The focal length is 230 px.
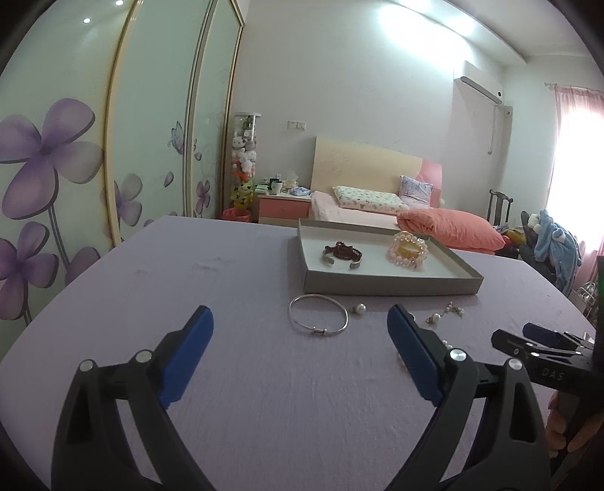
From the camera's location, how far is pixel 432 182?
2260 millimetres

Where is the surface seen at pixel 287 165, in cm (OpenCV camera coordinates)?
(-13.9, -80.5, 222.2)

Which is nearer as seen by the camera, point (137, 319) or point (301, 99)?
point (137, 319)

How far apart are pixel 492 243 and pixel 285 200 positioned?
1.69 metres

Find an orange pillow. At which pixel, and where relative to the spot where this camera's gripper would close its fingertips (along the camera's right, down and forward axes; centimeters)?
(453, 226), offset (93.6, -15.9, 107.2)

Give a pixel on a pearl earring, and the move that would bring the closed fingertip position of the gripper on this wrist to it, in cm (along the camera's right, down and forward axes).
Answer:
(358, 309), offset (7.1, 4.2, 14.1)

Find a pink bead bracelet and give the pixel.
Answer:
(407, 251)

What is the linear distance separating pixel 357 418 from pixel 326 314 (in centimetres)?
13.6

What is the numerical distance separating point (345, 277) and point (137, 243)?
1.218ft

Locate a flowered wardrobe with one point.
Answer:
(56, 170)

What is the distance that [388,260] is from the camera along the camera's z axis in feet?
1.39

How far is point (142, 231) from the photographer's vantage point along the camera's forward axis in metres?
0.41

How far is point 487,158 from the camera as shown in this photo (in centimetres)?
221.0

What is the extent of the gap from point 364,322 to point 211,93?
1906 mm

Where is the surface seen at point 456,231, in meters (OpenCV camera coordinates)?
(0.947, -0.091, 1.186)

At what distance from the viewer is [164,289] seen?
260 millimetres

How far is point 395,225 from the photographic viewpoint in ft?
5.52

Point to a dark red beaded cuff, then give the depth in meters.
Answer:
(341, 252), 0.412 meters

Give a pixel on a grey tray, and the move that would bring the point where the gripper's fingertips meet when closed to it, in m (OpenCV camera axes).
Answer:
(392, 284), offset (0.126, 0.017, 0.170)

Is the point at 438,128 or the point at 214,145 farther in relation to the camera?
the point at 438,128

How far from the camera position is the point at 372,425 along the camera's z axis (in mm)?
139

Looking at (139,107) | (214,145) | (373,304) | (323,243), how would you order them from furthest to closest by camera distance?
(214,145)
(139,107)
(323,243)
(373,304)

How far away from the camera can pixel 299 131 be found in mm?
2087
